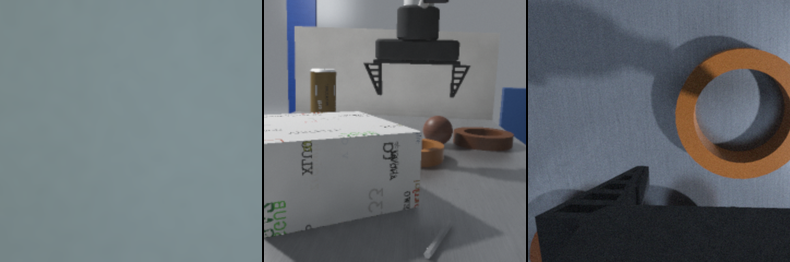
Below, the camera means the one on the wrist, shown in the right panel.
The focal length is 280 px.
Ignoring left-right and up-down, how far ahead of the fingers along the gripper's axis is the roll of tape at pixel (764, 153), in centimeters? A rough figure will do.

approximately 8cm

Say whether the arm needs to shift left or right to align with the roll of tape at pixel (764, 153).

right

